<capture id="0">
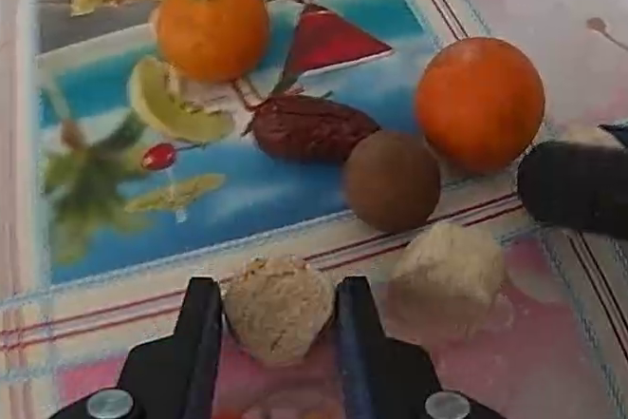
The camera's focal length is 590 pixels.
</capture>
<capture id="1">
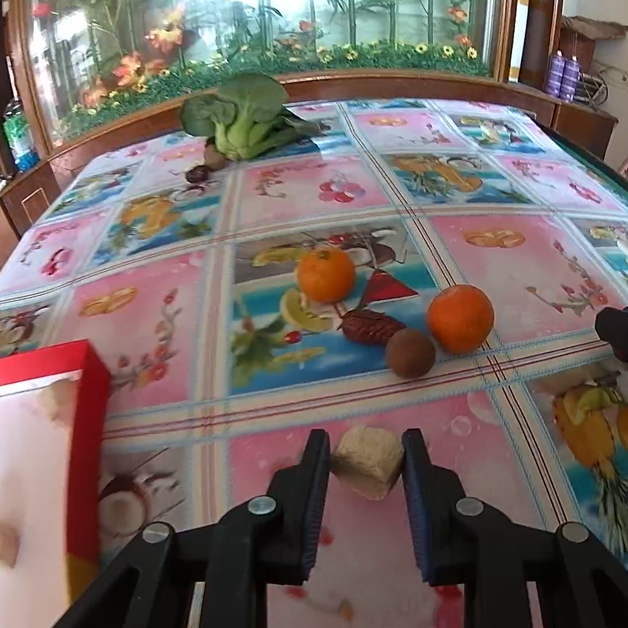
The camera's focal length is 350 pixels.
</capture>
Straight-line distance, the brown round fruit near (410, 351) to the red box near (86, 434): 15.5 cm.
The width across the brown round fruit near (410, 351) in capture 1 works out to 2.3 cm.
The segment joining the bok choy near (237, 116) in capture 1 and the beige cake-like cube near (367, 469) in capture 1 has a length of 36.7 cm.
